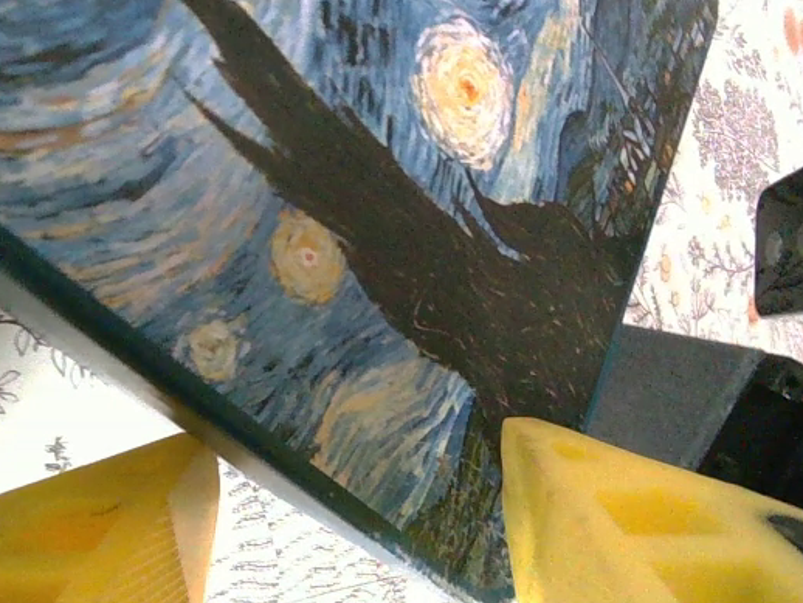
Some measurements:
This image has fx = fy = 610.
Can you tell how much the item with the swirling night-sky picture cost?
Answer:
No, the photo doesn't show its price.
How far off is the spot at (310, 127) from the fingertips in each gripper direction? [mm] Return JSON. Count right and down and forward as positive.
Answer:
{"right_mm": -6, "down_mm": -51, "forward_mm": 3}
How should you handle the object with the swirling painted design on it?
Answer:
Grip it gently by its edges so the printed surface doesn't get scratched.
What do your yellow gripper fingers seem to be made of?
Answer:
They look like plastic.
